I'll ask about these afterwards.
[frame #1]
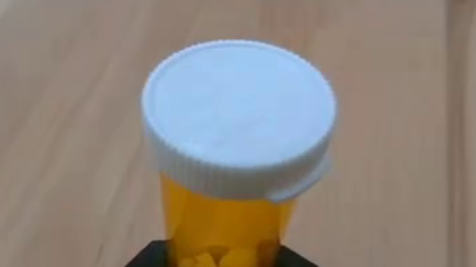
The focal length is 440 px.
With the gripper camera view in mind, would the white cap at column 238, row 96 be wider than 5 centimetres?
No.
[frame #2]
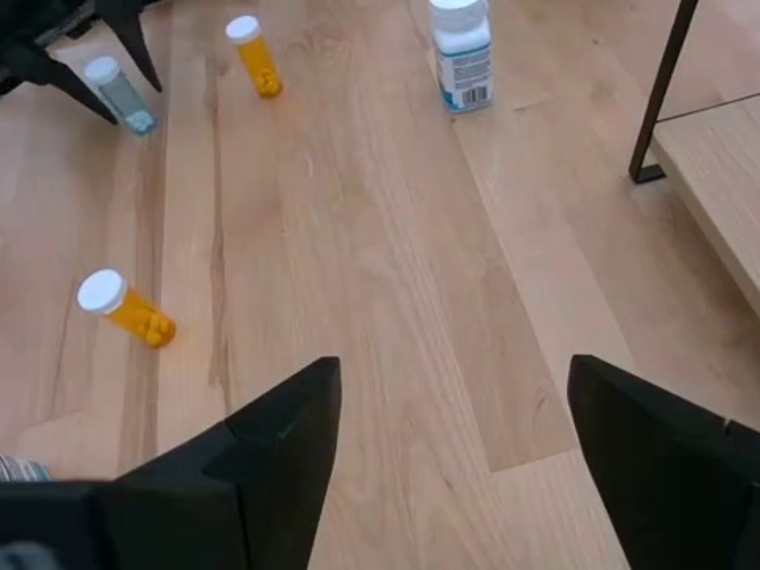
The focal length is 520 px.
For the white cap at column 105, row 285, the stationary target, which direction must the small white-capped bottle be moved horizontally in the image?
left
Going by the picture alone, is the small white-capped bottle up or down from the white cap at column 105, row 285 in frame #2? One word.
up
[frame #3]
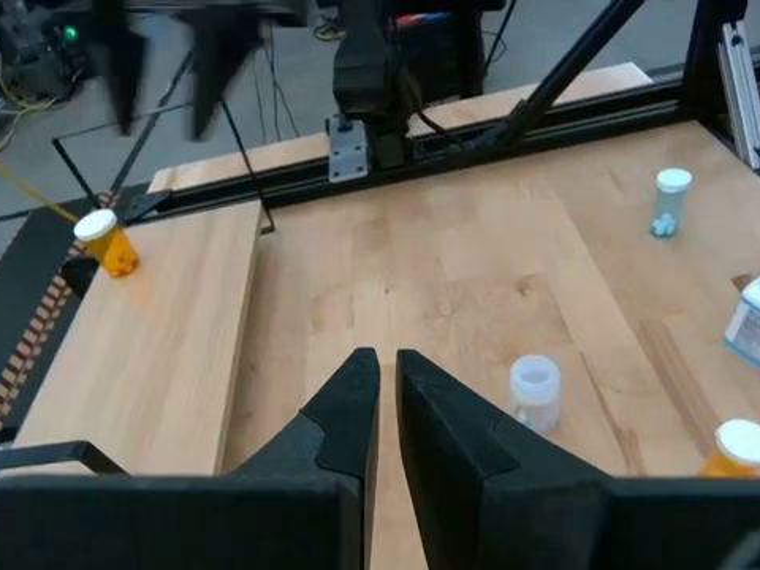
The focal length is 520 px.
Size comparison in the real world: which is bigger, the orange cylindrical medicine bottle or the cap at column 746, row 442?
orange cylindrical medicine bottle
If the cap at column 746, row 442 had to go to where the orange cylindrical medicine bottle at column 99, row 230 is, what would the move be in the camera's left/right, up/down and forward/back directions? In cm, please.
left 47.5 / up 14.7 / forward 24.9
